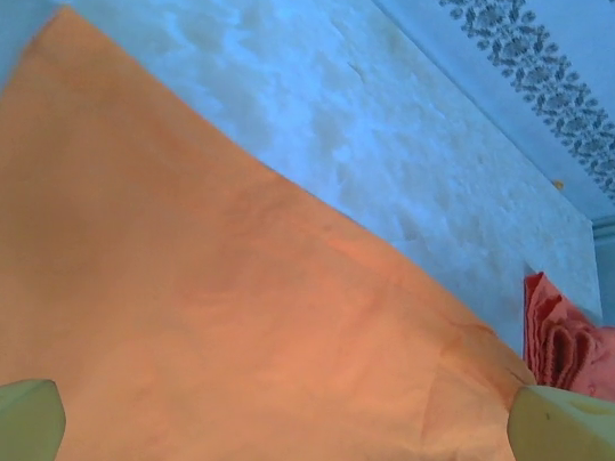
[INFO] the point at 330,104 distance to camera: 416 mm
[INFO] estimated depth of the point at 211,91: 328 mm
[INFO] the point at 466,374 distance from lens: 399 mm
